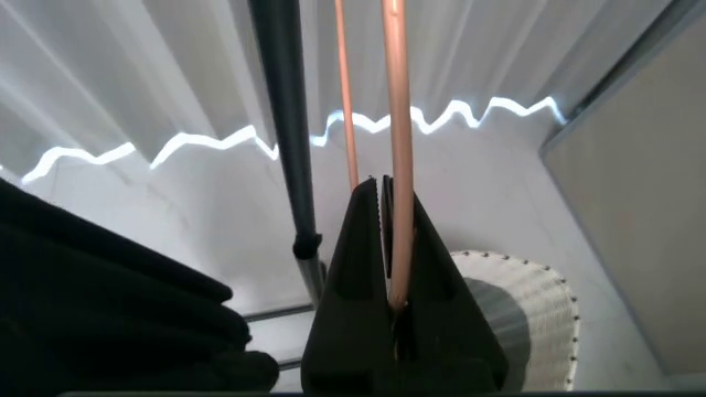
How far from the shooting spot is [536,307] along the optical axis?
73.3cm

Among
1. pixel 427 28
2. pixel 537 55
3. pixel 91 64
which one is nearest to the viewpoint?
pixel 91 64

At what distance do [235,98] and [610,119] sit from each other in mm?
1154

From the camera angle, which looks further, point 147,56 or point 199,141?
point 199,141

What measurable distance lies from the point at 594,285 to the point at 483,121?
2.229 feet

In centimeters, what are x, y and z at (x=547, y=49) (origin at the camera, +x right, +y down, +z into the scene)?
(67.3, -51.1, 119.7)

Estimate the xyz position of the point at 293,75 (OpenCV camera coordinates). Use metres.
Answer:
(-0.028, -0.060, 0.174)

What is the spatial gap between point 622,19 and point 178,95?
133.0 cm

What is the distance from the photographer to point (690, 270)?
0.91 m

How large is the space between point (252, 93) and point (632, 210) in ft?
3.90

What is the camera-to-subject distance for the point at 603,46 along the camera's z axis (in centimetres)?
110.6

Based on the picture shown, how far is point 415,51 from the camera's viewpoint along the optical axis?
3.559 ft

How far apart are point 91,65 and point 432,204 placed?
1.05 meters

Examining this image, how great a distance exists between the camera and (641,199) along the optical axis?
3.303 ft

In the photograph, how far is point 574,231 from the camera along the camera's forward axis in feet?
3.91

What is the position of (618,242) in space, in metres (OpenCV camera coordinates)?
(0.830, 0.134, 1.085)

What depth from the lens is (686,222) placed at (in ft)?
2.97

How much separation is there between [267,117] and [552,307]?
3.142 ft

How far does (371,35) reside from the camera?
97.4cm

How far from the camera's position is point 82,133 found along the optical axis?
109.6 centimetres

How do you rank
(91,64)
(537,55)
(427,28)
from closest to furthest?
(91,64)
(427,28)
(537,55)

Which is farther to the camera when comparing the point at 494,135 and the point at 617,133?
the point at 494,135

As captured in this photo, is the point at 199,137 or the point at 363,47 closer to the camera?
the point at 363,47
